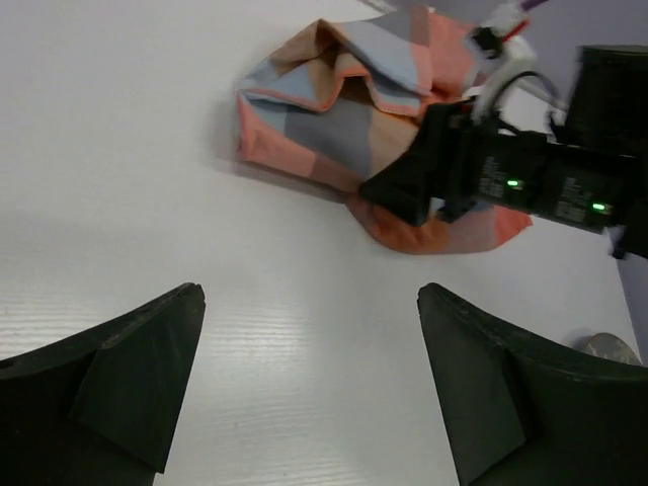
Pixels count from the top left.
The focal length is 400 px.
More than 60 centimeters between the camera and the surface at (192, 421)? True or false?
false

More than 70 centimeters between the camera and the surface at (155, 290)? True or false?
false

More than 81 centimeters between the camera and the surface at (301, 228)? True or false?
false

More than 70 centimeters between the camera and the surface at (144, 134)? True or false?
false

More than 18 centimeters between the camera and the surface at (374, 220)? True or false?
true

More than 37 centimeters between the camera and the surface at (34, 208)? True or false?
false

